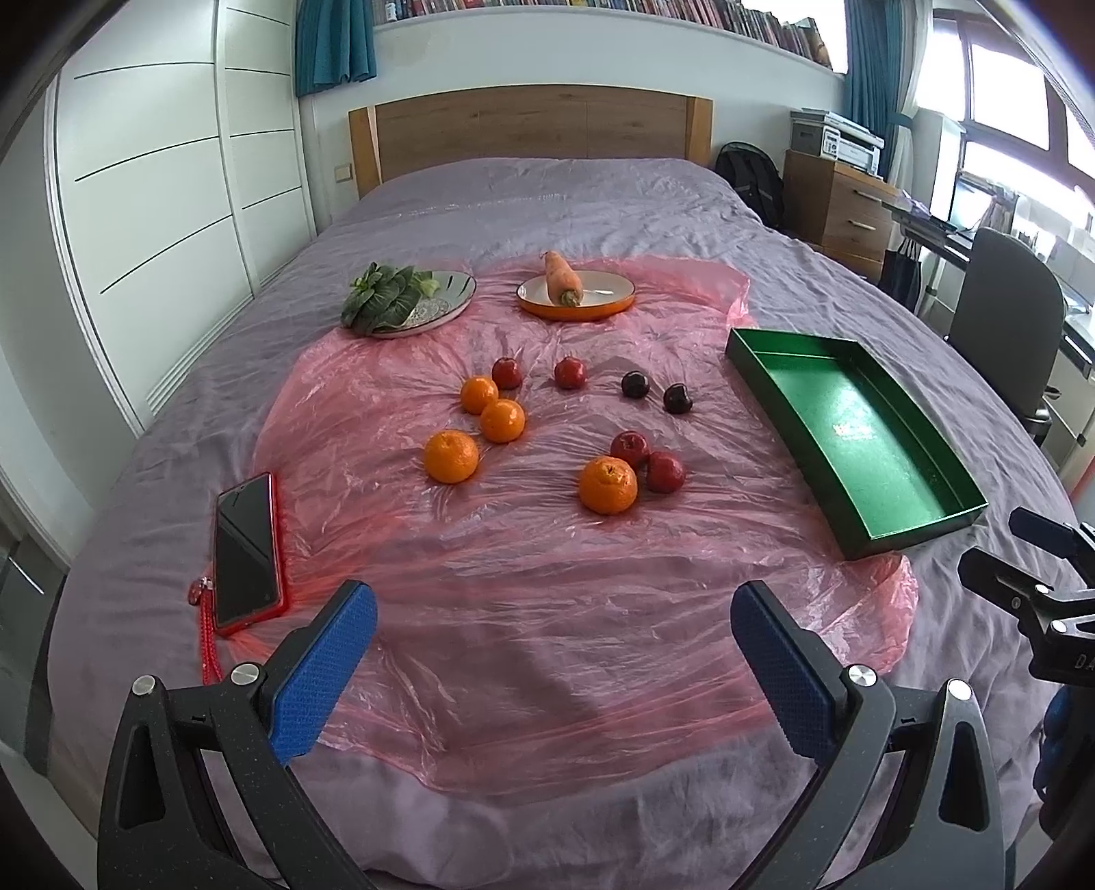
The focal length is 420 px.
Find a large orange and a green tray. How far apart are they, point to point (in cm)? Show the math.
Large orange: pixel (606, 483), depth ~ 30.3 cm
Green tray: pixel (887, 480), depth ~ 31.6 cm
Gap in the image plane ~ 29.3 cm
Depth gap = 31.6 - 30.3 = 1.3 cm
Total distance = sqrt(gap in the image plane**2 + depth gap**2) = sqrt(29.3**2 + 1.3**2) = 29.3 cm
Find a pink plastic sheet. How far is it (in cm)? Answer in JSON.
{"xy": [553, 647], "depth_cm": 23.4}
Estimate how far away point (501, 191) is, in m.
1.158
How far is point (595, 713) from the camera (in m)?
0.205
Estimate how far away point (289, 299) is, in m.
0.643
